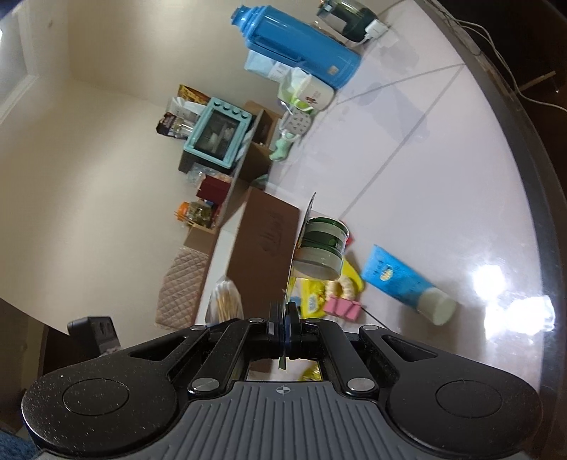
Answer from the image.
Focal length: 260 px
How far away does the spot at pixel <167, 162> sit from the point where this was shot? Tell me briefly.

The camera is 60.9 inches from the spot at pixel <167, 162>.

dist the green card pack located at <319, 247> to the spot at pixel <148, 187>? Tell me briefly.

Around 63.1 inches.

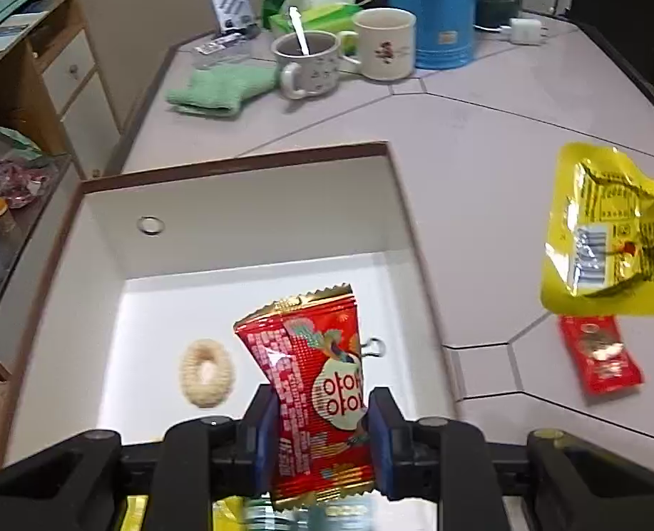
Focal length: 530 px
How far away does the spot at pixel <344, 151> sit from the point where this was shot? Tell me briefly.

The camera is 15.4 inches from the spot at pixel <344, 151>.

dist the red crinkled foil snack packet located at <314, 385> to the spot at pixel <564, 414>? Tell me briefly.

Around 11.0 inches.

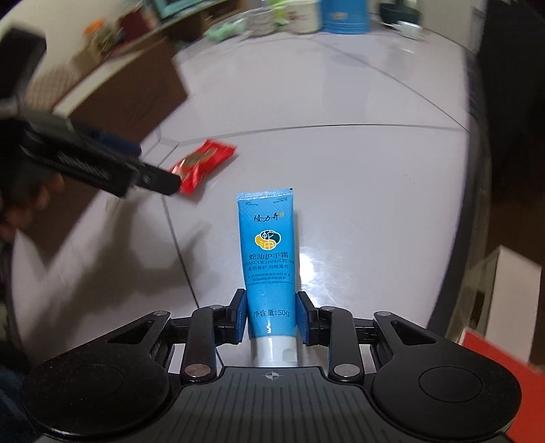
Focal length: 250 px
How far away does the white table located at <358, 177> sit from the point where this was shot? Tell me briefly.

The camera is 9.2 inches from the white table located at <358, 177>.

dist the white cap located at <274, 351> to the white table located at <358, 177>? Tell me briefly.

Around 7.1 inches.

